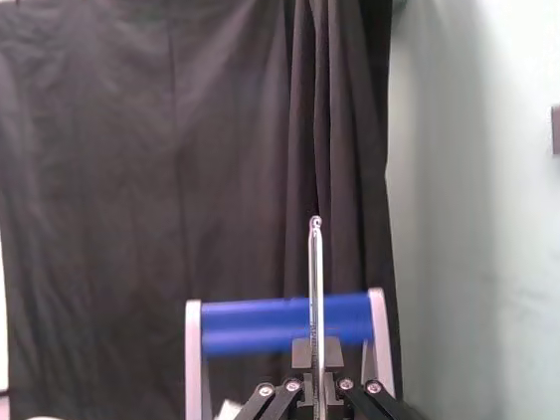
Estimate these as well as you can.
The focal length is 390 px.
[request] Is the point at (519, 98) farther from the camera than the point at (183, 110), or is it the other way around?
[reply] the point at (183, 110)
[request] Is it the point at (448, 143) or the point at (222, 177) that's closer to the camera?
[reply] the point at (448, 143)
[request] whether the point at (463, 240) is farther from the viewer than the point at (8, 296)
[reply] no
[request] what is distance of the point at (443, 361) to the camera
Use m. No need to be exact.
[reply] 1.15 m
